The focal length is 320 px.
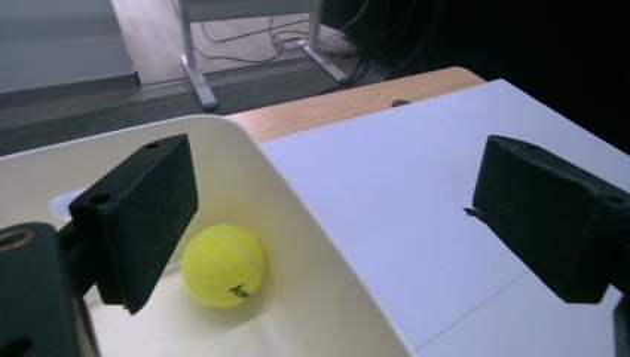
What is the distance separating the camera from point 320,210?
14.39 inches

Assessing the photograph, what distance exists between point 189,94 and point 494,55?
56.04 inches

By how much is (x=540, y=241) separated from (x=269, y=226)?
0.19 meters

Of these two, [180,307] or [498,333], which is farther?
[498,333]

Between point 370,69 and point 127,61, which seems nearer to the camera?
point 127,61

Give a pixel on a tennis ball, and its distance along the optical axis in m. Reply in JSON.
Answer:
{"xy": [223, 265], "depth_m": 0.243}

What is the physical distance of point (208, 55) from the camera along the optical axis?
1.91 metres

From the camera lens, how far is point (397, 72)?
5.401 ft

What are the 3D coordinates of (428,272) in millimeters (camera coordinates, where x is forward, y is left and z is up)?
(329, -116, -96)

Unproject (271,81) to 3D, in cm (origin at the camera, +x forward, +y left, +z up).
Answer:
(180.8, 24.4, 54.7)

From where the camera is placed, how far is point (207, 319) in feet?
0.88

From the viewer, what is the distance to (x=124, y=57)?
1.45m

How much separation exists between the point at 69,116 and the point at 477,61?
1819 mm

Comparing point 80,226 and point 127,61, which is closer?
point 80,226

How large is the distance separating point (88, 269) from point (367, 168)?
1.246 ft

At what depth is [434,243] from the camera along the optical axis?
13.98 inches

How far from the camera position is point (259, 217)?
0.26 metres

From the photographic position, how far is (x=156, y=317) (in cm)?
26.4
